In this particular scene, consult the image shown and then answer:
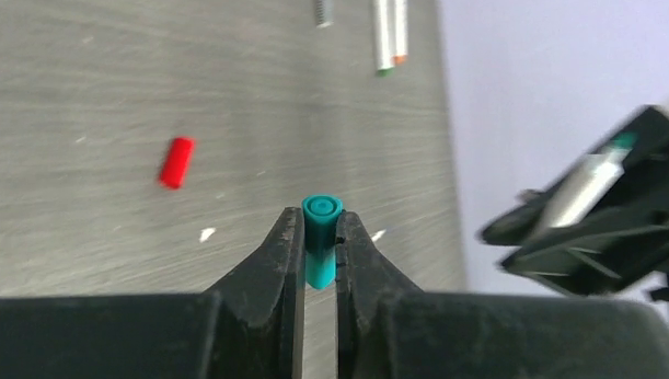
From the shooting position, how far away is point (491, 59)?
28.20 inches

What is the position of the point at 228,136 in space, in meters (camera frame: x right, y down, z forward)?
(-0.073, -0.036, 0.321)

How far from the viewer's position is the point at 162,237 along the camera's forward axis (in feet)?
0.888

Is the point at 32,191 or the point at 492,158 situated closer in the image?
the point at 32,191

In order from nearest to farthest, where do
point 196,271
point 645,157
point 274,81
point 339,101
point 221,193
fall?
1. point 645,157
2. point 196,271
3. point 221,193
4. point 274,81
5. point 339,101

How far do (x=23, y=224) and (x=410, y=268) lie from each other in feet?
1.398

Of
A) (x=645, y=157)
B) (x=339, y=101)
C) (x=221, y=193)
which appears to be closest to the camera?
(x=645, y=157)

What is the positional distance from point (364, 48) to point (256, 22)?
17.4cm

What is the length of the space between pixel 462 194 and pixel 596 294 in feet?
1.601

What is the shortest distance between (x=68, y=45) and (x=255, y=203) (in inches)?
6.20

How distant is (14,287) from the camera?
20.4 cm

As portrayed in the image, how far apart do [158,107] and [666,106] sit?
0.943ft

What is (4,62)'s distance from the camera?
204mm

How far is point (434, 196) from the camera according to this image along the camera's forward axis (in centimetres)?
64.8

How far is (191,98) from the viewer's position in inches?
11.62

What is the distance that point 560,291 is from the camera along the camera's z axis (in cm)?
26.4

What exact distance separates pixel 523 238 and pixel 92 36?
24.7 centimetres

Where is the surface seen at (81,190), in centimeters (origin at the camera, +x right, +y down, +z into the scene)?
(-12.6, 0.0, 23.2)

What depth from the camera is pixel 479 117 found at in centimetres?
73.2

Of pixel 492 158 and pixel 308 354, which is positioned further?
pixel 492 158

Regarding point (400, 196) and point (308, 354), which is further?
point (400, 196)

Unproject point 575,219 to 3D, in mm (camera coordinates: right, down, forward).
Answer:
(120, 15, 237)

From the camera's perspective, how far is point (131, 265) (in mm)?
254
